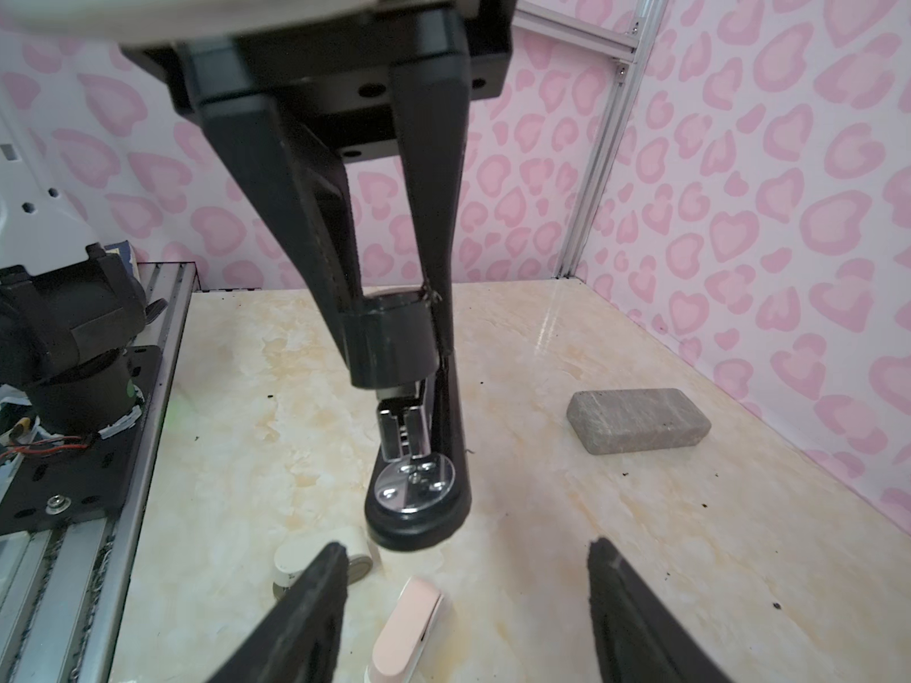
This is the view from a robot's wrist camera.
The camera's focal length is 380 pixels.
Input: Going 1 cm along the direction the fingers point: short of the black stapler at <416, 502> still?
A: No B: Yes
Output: B
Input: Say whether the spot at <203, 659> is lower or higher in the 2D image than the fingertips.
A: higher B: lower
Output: B
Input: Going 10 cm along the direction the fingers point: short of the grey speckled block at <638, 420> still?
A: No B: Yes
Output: B
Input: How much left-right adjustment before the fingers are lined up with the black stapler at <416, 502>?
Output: 1.4 cm left.
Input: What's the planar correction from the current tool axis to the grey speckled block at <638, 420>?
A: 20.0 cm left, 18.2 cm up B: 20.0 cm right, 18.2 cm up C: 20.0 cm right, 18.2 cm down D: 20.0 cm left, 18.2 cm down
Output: C
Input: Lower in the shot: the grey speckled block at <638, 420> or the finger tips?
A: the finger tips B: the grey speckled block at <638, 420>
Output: A
